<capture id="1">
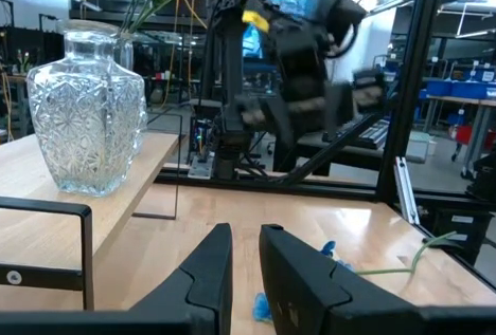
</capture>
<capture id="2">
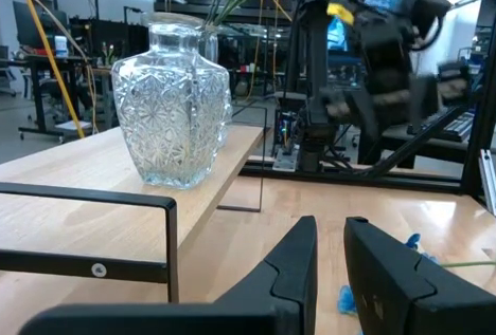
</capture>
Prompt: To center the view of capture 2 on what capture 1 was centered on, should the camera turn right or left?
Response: right

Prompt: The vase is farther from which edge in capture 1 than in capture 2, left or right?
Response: right

